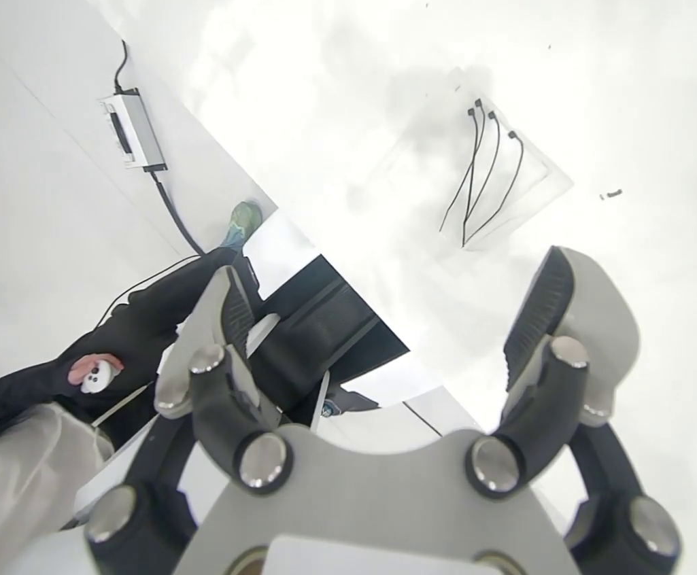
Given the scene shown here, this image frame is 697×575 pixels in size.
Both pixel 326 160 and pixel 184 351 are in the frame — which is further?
pixel 326 160

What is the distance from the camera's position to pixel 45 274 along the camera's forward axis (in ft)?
6.43

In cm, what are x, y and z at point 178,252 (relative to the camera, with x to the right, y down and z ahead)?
(-74.8, -17.1, 144.0)

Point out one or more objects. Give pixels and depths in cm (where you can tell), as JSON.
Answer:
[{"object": "clear sleeve", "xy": [417, 149]}, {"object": "grey box", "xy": [131, 133], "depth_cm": 114.9}, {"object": "zip ties", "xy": [489, 174]}]

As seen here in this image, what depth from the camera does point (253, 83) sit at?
0.770ft

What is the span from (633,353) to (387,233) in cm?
19.6

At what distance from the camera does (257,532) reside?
0.06 metres

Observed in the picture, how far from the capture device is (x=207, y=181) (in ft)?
3.88

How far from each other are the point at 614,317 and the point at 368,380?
0.78 meters

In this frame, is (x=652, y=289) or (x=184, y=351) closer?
(x=184, y=351)

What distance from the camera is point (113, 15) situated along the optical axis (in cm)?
25.3

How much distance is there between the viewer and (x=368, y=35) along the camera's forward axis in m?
0.18

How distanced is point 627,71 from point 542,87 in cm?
4.3

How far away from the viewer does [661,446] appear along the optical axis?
9.79 inches

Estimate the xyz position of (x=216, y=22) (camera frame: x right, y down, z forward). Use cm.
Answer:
(-10.1, -20.6, 22.2)

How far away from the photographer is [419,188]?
223 mm

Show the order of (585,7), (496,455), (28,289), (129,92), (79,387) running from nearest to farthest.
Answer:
(496,455) → (585,7) → (79,387) → (129,92) → (28,289)

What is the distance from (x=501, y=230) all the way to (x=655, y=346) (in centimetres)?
14.4
